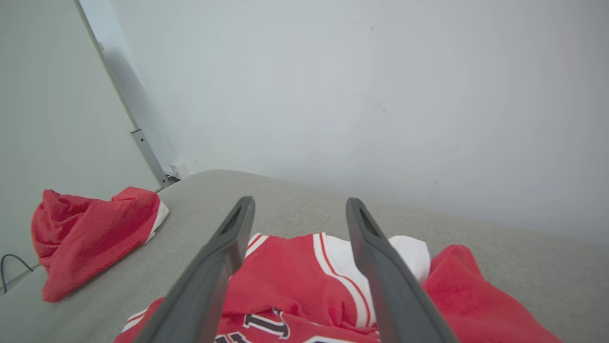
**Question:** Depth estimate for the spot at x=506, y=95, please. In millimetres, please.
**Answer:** around 388 millimetres

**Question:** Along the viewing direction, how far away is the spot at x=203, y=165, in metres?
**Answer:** around 1.089 metres

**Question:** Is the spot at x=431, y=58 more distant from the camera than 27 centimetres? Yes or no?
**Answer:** yes

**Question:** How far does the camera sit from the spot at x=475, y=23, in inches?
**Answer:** around 14.3 inches

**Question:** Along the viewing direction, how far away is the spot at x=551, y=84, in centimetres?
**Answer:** around 34.8 centimetres

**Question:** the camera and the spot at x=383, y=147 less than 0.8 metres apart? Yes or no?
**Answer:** yes

